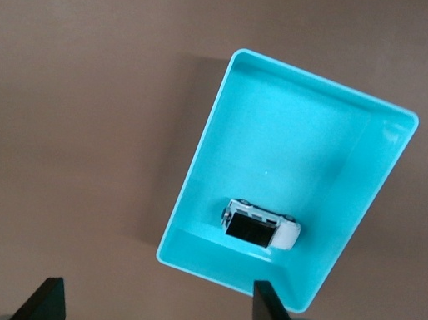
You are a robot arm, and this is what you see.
Ignoring left-right and up-down, how far ahead of the fingers along the gripper's axis is the jeep at pixel x=261, y=226 in inches? No need to be exact. Tell me briefly.
12 in along the approach axis.

Ignoring left-right and up-down, how far ahead of the fingers along the gripper's axis is the bin at pixel x=197, y=185 in inches? No need to be exact. Tell me briefly.
13 in along the approach axis.

Give the lateral move that would center the gripper on the jeep at pixel x=261, y=226. Give it in inches. No need to be exact. Tell me briefly.
5 in to the right.

